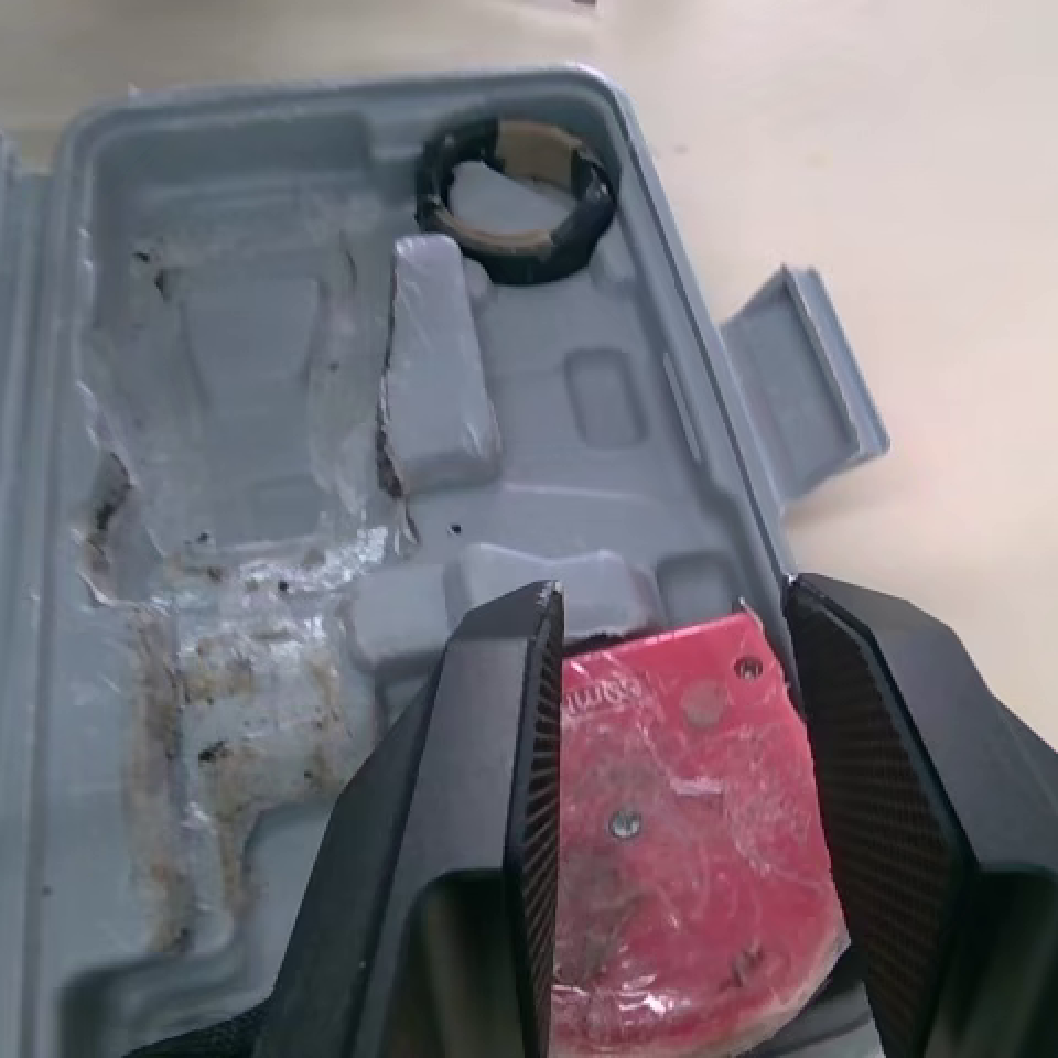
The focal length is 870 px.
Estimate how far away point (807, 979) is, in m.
0.116
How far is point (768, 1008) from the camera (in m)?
0.113
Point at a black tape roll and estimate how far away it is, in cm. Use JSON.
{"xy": [521, 148], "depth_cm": 19.7}
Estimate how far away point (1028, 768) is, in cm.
6.4
